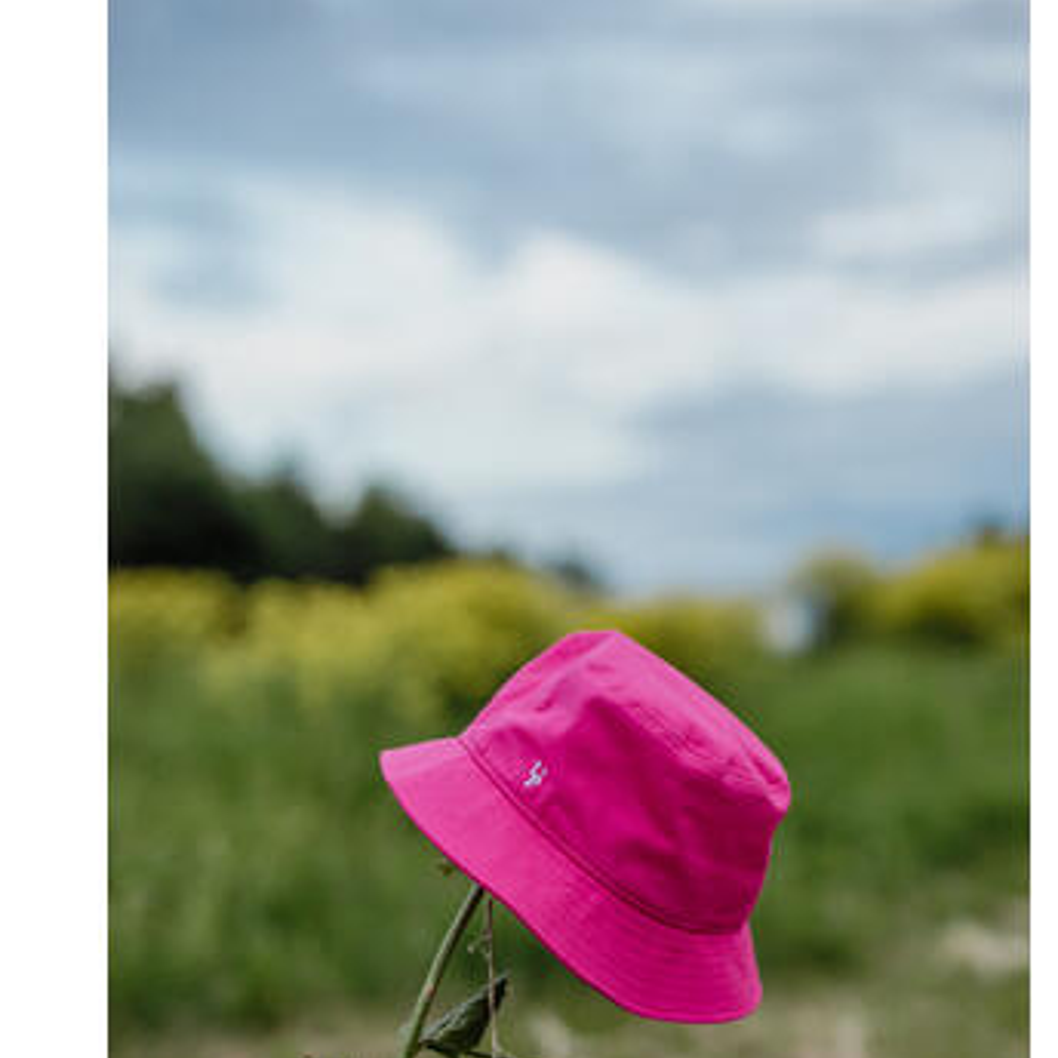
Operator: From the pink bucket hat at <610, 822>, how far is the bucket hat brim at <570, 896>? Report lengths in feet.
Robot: 0.2 feet
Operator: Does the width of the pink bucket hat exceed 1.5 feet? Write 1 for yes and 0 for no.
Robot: 0
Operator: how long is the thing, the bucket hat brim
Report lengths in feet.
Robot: 1.0 feet
